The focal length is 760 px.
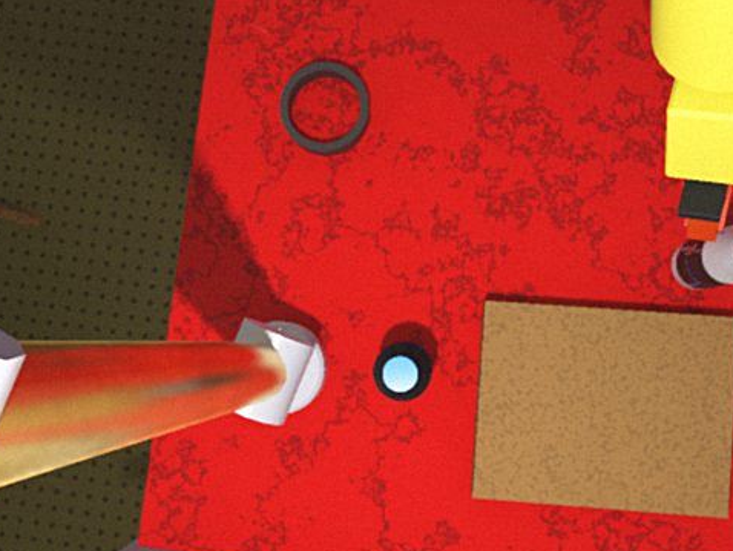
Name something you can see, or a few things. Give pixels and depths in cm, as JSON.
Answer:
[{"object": "bottle", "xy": [402, 370], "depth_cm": 65.8}, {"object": "box", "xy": [604, 409], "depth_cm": 72.8}]

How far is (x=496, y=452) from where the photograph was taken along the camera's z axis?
2.410ft

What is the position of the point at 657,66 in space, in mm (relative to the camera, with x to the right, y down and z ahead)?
(302, -216, 787)

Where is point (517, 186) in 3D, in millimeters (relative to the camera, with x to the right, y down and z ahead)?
(158, -92, 791)

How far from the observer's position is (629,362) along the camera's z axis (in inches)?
28.71

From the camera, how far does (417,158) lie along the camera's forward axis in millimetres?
803

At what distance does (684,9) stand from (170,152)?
1618 mm

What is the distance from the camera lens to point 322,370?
763 mm

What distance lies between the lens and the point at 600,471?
2.374 ft

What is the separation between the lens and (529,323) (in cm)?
74.1

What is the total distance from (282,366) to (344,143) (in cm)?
25.1

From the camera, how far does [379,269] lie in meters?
0.798

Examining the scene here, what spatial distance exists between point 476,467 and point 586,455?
10.8cm

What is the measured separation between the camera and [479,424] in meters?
0.738
